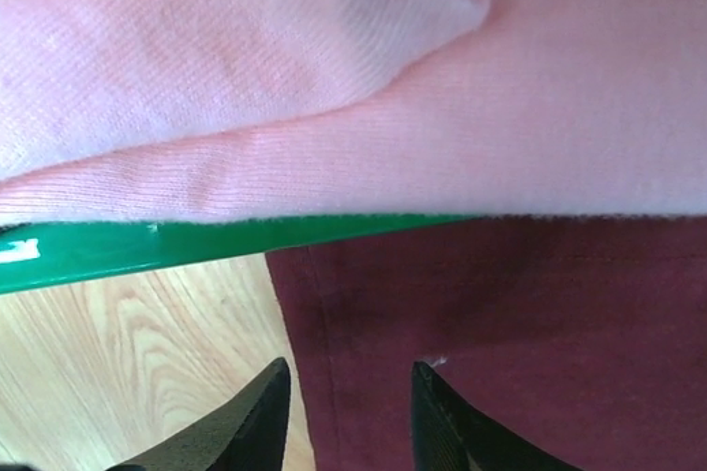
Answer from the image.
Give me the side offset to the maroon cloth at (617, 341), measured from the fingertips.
Right 7.7 centimeters
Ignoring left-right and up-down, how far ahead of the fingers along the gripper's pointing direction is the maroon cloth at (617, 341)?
1.0 centimeters
